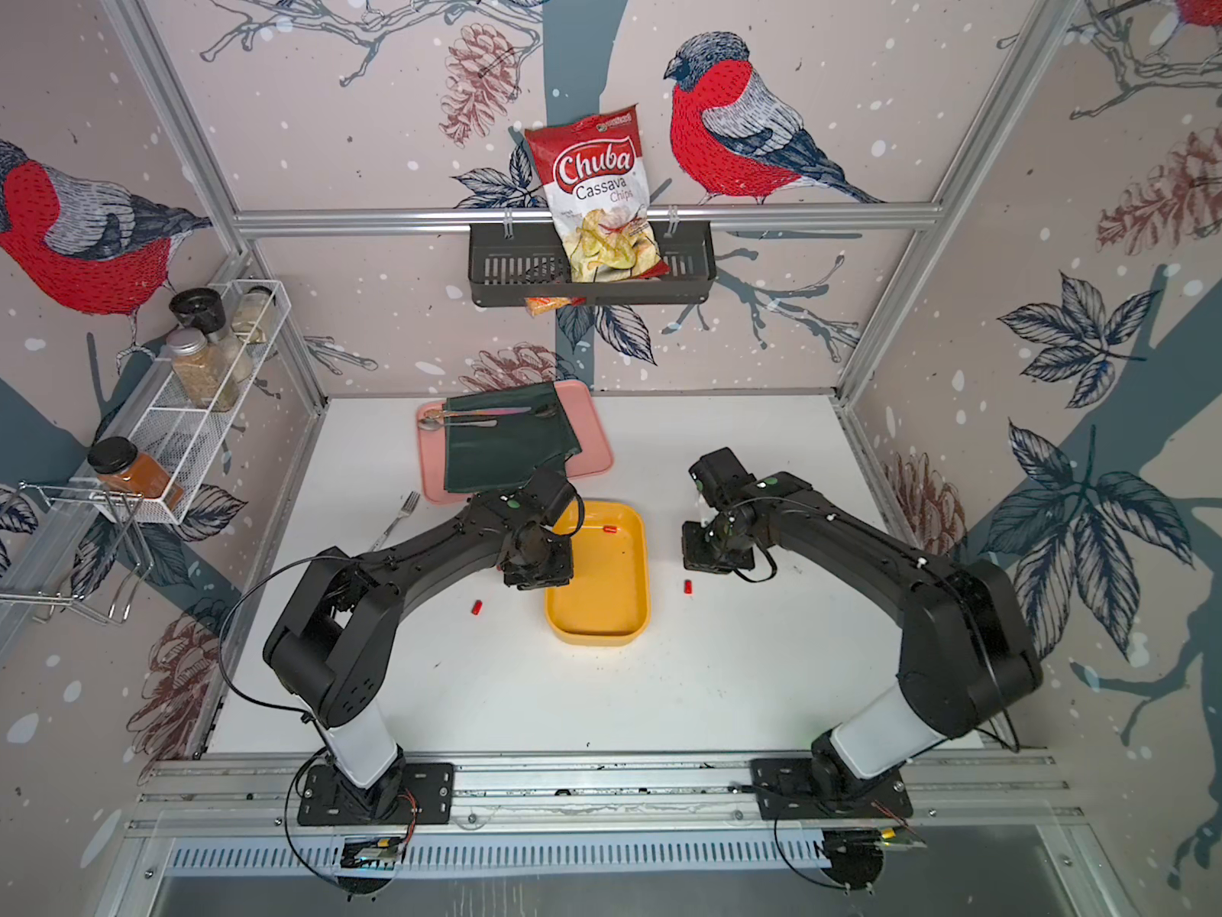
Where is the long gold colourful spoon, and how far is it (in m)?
(433, 411), 1.196 m
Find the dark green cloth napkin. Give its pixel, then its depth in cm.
(473, 455), 112.2 cm
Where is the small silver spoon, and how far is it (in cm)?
(428, 423), 116.0 cm
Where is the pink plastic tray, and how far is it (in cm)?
(594, 456), 111.1 cm
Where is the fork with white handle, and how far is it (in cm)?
(408, 507), 105.2 cm
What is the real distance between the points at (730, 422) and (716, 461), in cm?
49.9
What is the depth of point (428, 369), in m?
1.234
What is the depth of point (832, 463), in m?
1.113
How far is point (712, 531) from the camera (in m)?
0.769
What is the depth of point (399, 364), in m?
1.226
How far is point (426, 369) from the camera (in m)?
1.235
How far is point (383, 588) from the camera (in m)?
0.476
